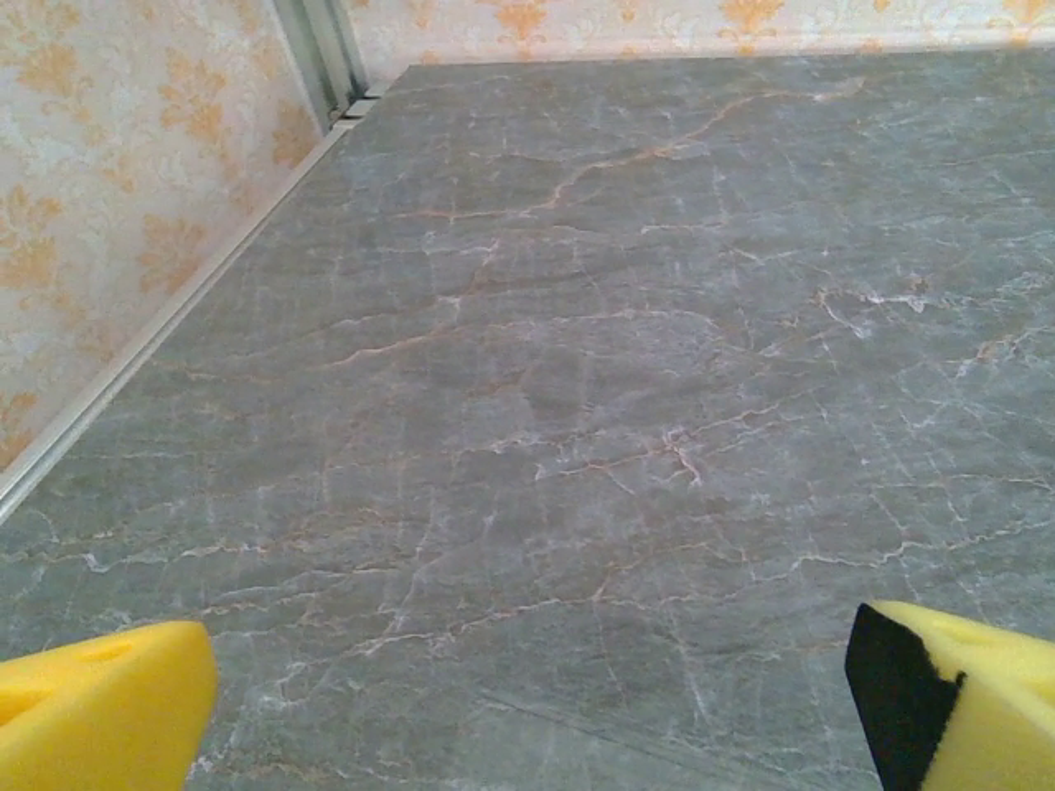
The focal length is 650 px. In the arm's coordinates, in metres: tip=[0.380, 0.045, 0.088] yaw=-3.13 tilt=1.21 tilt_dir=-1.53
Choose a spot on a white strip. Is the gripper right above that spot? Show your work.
White strip: pixel (144, 341)
Where the gripper would land: (564, 774)
Gap right in the image: about -0.179 m
Gap up in the image: about 0.174 m
Image right, in the arm's axes = (cos(yaw), sin(yaw)) = (cos(-3.13), sin(-3.13)) = (-1.000, -0.012)
Image up, in the arm's axes = (-sin(yaw), cos(yaw)) = (0.012, -1.000)
Move = gap right * image right + gap up * image up = -0.179 * (-1.000, -0.012) + 0.174 * (0.012, -1.000) = (0.181, -0.172) m
New position = tip + move = (0.380, 0.045) + (0.181, -0.172) = (0.561, -0.127) m
Length of the move = sqrt(0.181^2 + (-0.172)^2) = 0.250 m
Lined up (within 0.02 m)? 0.250 >= 0.02, so no
